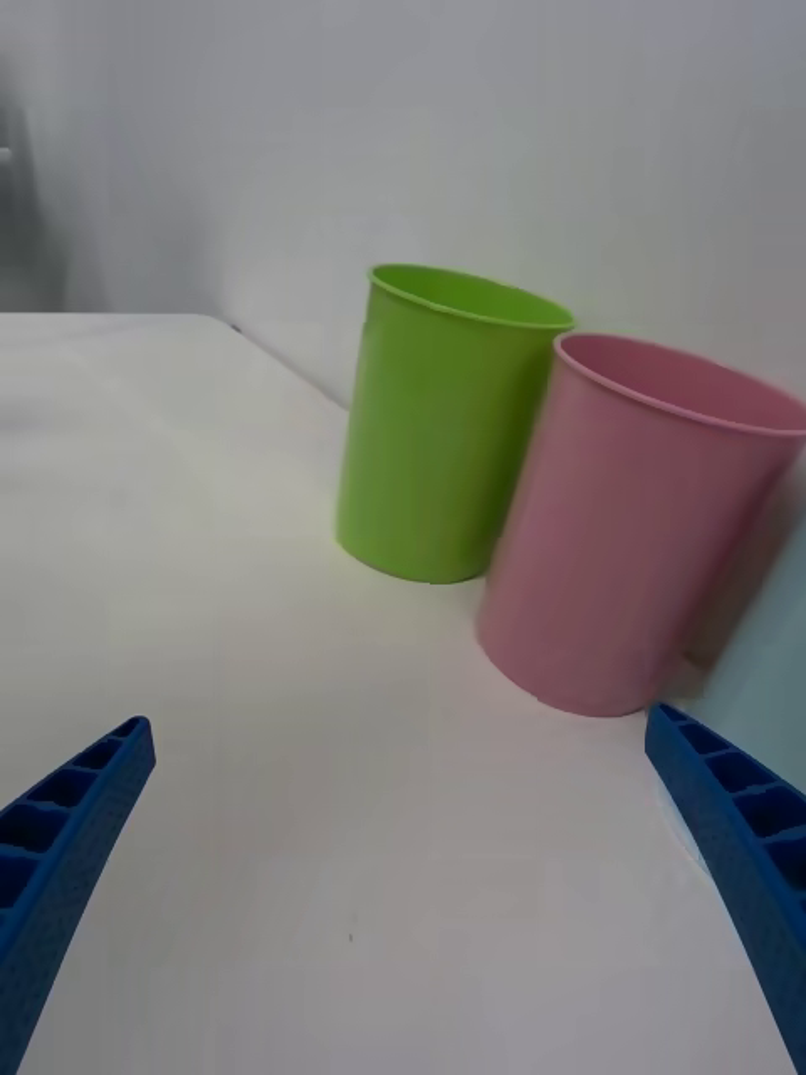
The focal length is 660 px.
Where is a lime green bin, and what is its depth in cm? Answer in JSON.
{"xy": [440, 429], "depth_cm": 48.0}
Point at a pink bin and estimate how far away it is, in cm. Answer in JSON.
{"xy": [630, 523], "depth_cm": 38.1}
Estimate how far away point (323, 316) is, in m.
0.824
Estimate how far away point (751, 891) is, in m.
0.096
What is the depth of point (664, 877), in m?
0.359
